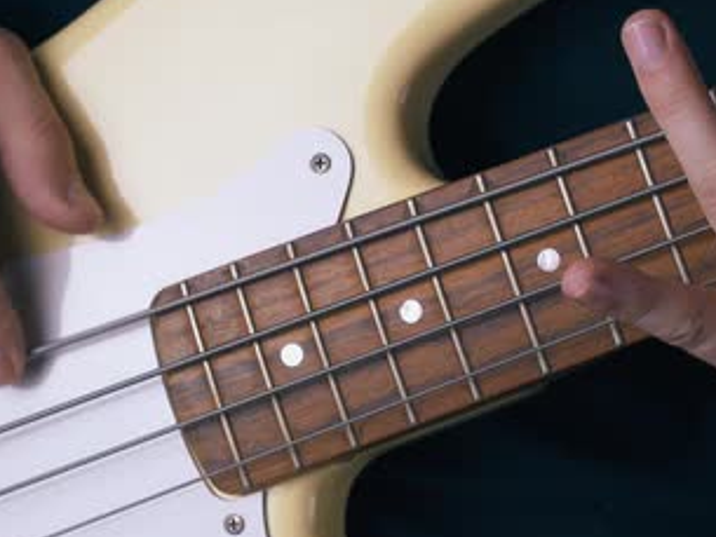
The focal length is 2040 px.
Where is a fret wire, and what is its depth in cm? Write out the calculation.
Location: (379, 324)
Edge pixels: (346, 223), (414, 423)
Size in the image = sqrt((414 - 346)^2 + (423 - 223)^2) = 211 px
Physical size ≈ 6.0 cm
Distance = focal length * physical size / size in the image = 2040 * 6.0 / 211 = 58.0 cm
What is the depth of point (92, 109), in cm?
61.3
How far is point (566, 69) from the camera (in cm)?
64.6
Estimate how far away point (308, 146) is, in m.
0.590
